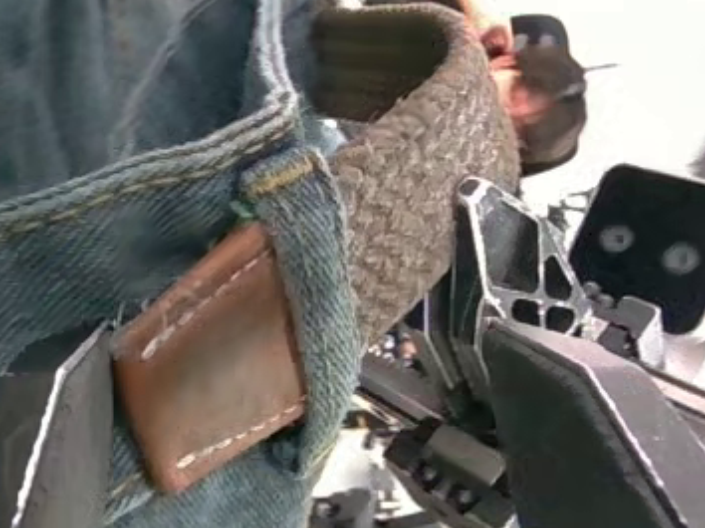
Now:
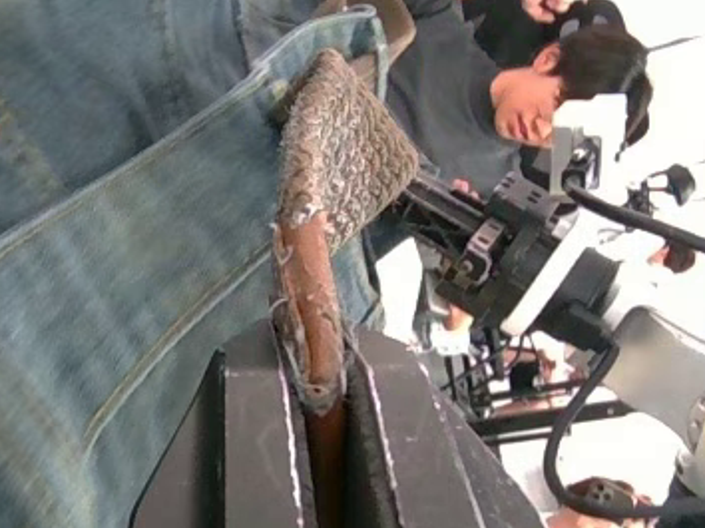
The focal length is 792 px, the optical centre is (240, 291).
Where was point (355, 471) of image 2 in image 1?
on the gripper
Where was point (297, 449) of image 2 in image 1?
on the gripper
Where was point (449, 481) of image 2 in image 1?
on the gripper
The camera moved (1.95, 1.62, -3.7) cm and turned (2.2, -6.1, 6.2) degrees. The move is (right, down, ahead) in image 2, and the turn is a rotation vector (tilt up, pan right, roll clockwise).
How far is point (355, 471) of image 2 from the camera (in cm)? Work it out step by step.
Same point in image 1: it moves with the camera, so can't triangulate
Depth: about 7.3 cm
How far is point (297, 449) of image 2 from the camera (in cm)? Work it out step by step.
Same point in image 1: it moves with the camera, so can't triangulate
Depth: about 7.0 cm
